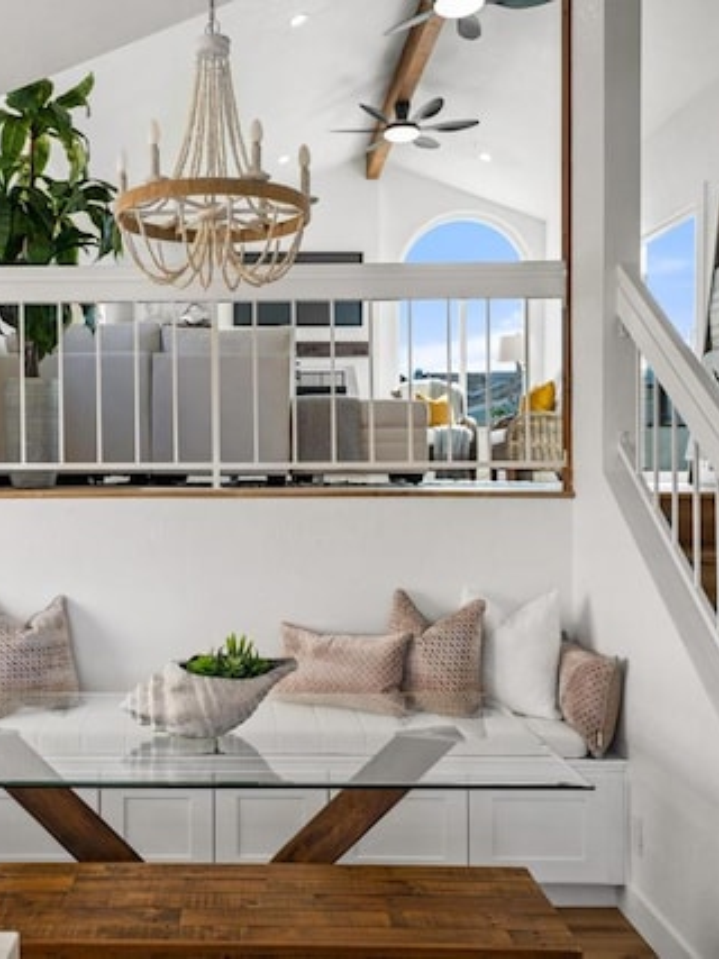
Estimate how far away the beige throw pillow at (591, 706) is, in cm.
347.9
